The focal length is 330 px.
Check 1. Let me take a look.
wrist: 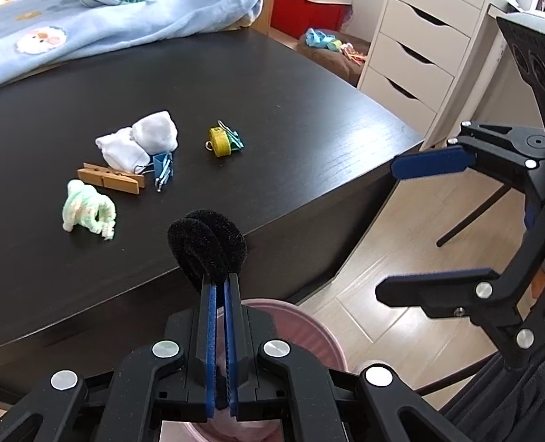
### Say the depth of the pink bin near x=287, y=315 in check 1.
Approximately 16.2 in

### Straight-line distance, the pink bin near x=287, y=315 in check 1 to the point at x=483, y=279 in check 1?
Approximately 12.8 in

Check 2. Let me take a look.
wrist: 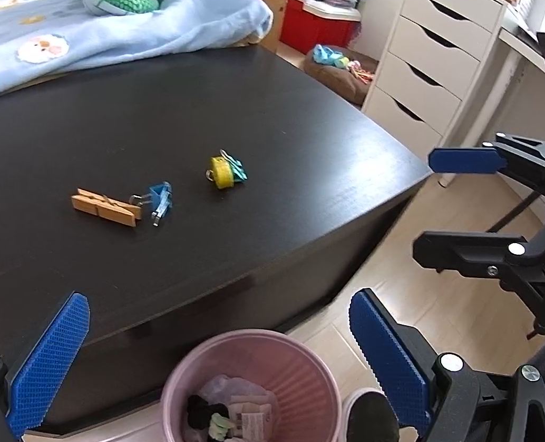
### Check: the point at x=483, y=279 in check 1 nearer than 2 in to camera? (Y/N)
N

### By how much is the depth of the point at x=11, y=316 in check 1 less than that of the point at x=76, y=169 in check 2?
4.0 in

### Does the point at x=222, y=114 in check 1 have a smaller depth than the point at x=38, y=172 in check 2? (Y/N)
N

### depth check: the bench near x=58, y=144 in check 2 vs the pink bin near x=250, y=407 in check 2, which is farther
The pink bin

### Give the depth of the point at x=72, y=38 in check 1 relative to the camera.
Approximately 14.4 in

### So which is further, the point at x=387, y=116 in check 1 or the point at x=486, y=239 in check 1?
The point at x=486, y=239 in check 1

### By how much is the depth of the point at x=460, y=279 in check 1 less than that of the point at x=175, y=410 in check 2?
9.1 in

